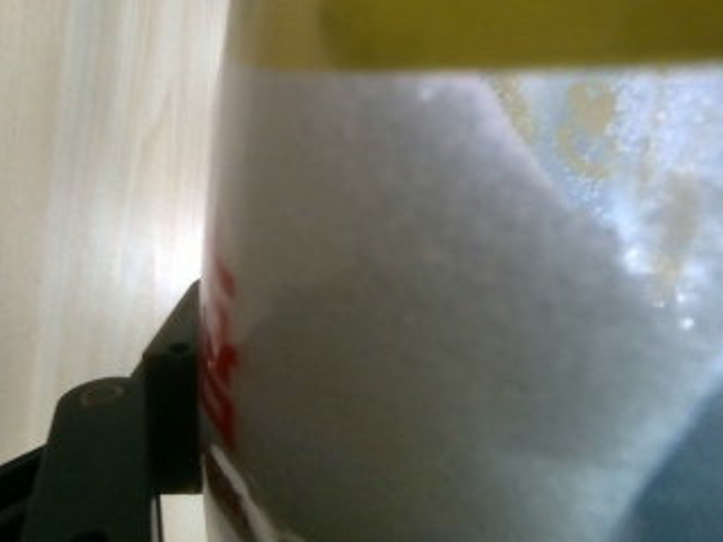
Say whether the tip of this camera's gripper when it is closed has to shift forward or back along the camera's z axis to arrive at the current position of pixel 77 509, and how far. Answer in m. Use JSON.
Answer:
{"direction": "back", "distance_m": 0.064}

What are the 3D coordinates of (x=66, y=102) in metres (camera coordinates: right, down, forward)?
(-0.114, -0.065, 0.180)

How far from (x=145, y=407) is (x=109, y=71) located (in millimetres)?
189

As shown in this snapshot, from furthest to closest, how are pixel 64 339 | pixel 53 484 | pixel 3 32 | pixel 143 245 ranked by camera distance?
1. pixel 143 245
2. pixel 64 339
3. pixel 3 32
4. pixel 53 484

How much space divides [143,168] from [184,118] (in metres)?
0.051

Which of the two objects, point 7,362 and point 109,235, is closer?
point 7,362

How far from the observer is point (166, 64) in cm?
24.6

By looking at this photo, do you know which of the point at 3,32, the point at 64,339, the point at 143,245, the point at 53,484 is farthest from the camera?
the point at 143,245

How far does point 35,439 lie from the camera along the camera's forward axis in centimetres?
16.8

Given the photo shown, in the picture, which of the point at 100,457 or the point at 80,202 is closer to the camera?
the point at 100,457

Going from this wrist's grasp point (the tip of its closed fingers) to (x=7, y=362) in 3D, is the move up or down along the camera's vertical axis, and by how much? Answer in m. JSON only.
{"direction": "down", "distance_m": 0.024}

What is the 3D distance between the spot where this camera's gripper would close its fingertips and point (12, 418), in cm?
13.5

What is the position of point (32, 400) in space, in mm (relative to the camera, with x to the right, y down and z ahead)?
(-118, 47, 167)

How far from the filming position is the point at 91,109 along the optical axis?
19.3 centimetres

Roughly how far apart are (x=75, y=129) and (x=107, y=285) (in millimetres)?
65

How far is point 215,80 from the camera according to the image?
299 millimetres

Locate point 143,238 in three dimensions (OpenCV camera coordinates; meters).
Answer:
(-0.105, -0.016, 0.229)

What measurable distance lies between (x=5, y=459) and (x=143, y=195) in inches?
4.92

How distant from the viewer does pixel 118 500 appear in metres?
0.050

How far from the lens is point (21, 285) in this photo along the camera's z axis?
0.529 ft

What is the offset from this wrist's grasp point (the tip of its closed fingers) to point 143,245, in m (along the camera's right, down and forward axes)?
(-0.105, -0.019, 0.116)

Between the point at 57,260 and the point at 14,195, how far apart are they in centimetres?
2.9

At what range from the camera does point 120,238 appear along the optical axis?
213 mm

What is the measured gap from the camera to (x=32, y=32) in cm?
16.4

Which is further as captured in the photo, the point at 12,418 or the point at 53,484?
the point at 12,418

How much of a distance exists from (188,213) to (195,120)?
55 mm

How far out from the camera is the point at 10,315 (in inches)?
6.17
